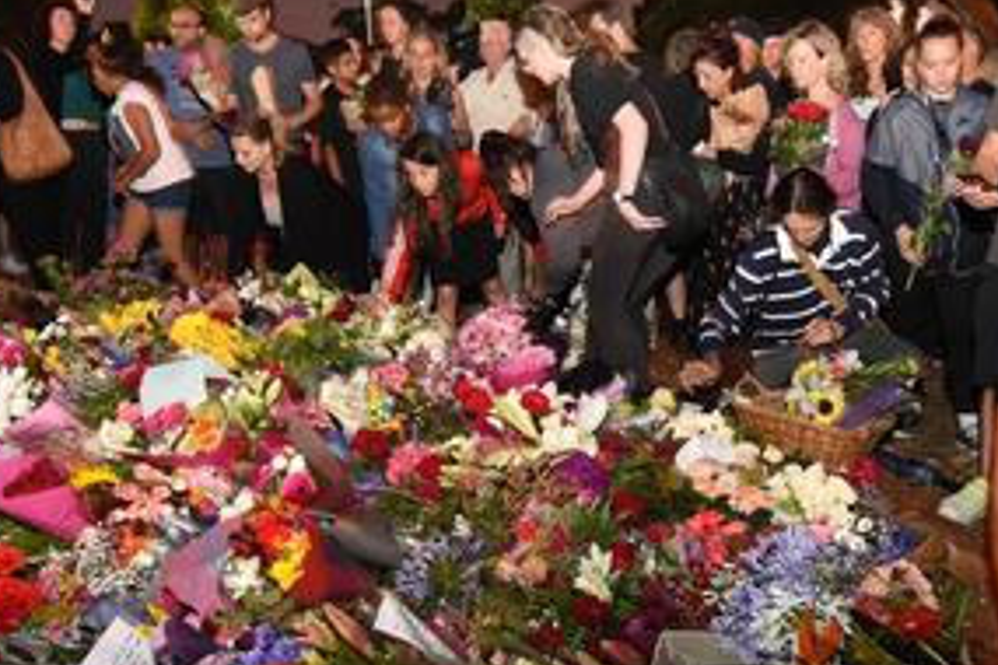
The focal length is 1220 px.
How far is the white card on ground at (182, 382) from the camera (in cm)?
332.0
